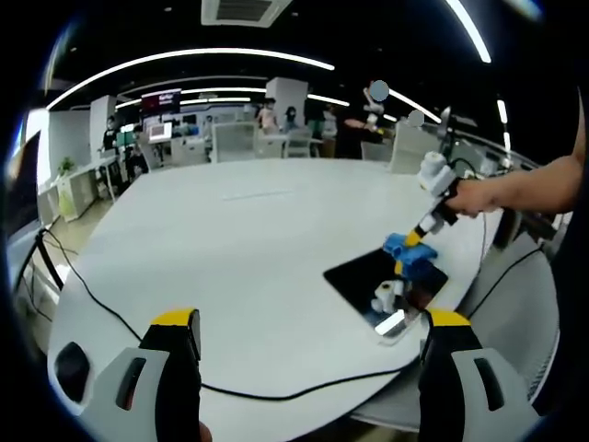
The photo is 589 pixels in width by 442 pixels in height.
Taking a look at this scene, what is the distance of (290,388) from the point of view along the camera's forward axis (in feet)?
0.498

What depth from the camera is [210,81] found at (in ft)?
11.985

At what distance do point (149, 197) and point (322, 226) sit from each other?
2.045 feet

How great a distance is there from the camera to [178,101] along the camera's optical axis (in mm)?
1850

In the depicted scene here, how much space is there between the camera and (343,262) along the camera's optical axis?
35.0 cm

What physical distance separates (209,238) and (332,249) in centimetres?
25.6

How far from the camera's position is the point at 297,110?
4686mm

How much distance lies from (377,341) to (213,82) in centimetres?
582.2

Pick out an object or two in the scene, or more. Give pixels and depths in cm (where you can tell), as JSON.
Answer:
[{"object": "blue cleaning cloth", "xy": [408, 253], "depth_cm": 35.2}, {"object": "black cable", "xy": [102, 305]}, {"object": "white round table", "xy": [239, 249], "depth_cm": 35.6}, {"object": "grey chair", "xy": [511, 313]}, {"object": "dark rectangular mirror", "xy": [373, 287]}]

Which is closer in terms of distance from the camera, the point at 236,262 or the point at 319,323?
the point at 319,323

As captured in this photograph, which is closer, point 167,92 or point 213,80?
point 167,92

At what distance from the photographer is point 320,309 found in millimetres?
253

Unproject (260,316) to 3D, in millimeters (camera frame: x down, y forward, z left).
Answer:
(121, 234, 59)

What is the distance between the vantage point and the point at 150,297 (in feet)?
0.707

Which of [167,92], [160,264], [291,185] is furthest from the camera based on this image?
[167,92]

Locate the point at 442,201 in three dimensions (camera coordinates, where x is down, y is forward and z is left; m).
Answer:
(-0.044, 0.293, -0.250)

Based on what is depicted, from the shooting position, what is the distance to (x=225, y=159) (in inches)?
69.64

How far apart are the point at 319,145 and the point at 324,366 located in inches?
145.78
